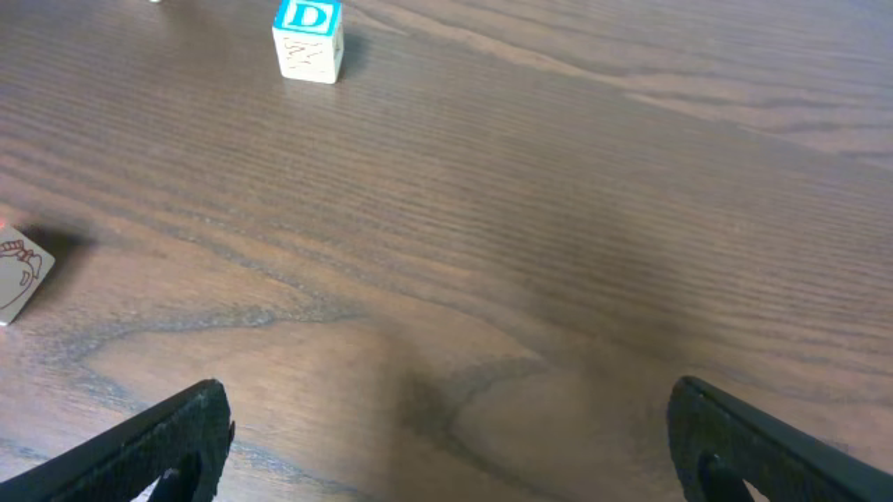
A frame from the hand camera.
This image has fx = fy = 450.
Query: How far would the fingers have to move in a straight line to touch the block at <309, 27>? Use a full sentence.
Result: From the fingertips, the distance to the block at <309, 27> comes to 204 mm.
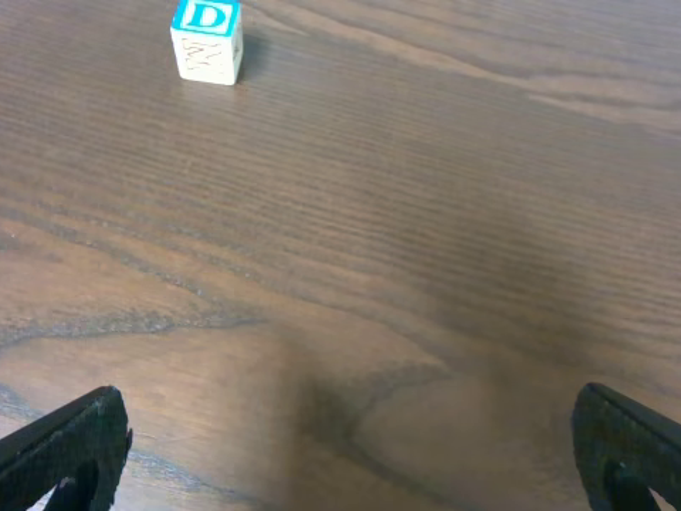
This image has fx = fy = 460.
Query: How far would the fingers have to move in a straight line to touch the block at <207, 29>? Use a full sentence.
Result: From the fingertips, the distance to the block at <207, 29> comes to 204 mm.
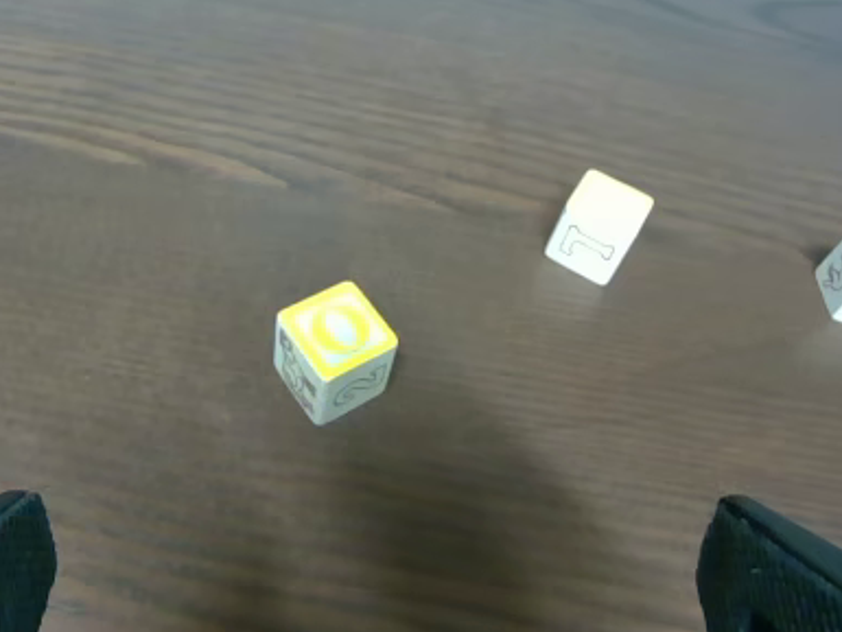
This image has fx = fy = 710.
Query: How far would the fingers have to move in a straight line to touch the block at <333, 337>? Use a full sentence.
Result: From the fingertips, the distance to the block at <333, 337> comes to 133 mm.
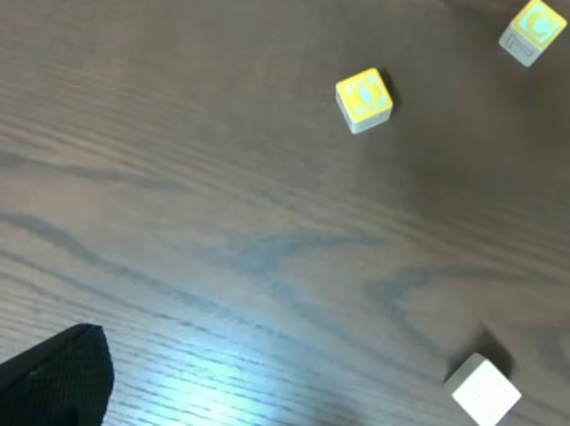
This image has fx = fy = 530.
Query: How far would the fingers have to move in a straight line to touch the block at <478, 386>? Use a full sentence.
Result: From the fingertips, the distance to the block at <478, 386> comes to 250 mm.
